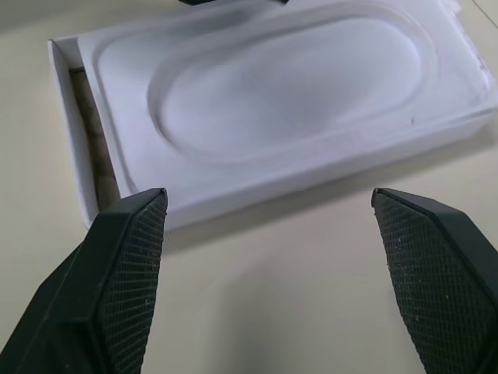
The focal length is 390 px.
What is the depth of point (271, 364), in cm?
13.3
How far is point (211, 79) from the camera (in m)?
0.170
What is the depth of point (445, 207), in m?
0.079
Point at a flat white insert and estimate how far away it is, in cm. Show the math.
Pixel: (290, 87)
Edges: (69, 145), (477, 50)
Span in pixels = sqrt((477 - 69)**2 + (145 - 50)**2) = 419 px
True span ~ 18.5 cm
Depth = focal length * true span / span in pixels = 390 * 18.5 / 419 = 17.2 cm
